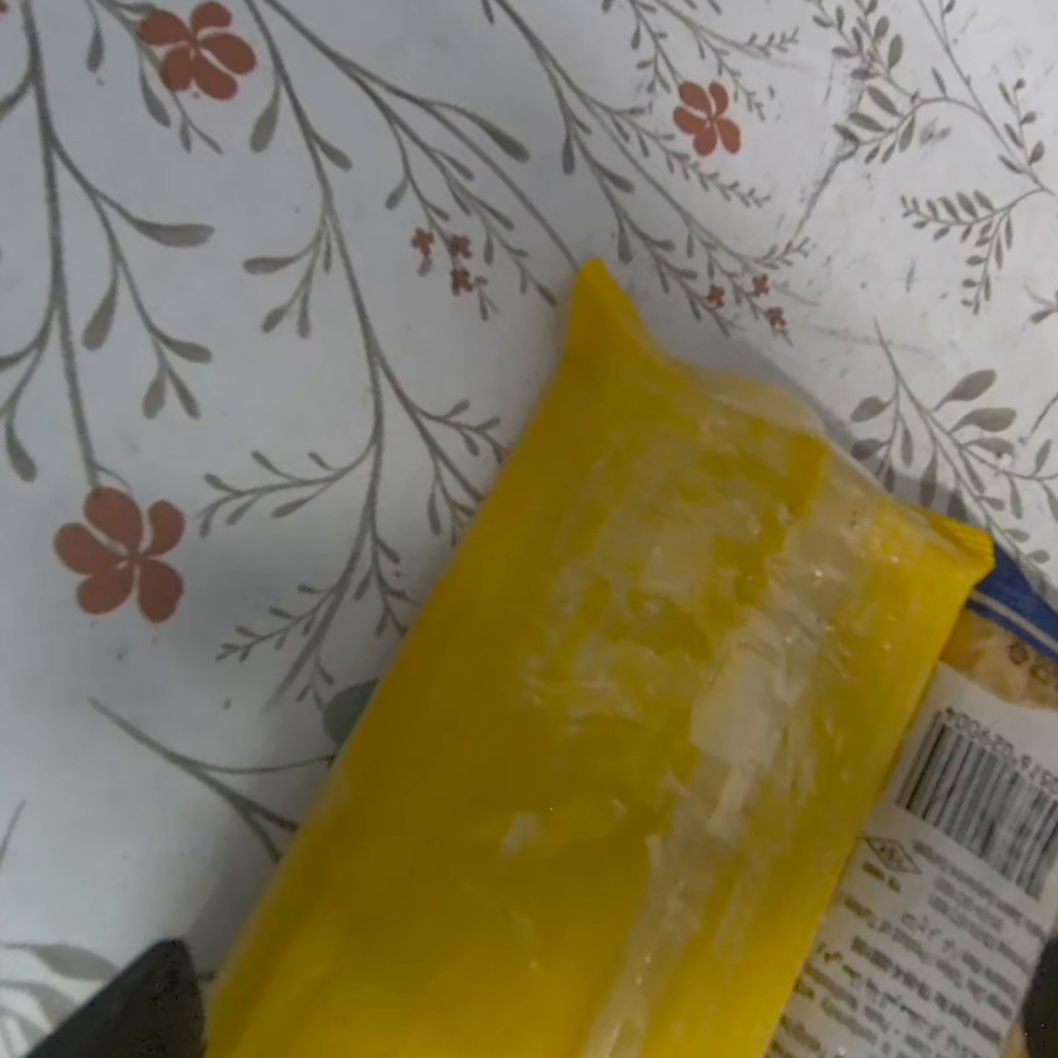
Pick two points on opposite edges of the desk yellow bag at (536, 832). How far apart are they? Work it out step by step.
Physical size ≈ 7.8 cm
Endpoints: (346, 748), (806, 952)
Size in pixels = √((806 − 346)² + (952 − 748)²) = 503 px
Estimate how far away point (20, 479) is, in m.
0.124
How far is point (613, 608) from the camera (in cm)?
12.6
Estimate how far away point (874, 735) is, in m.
0.140
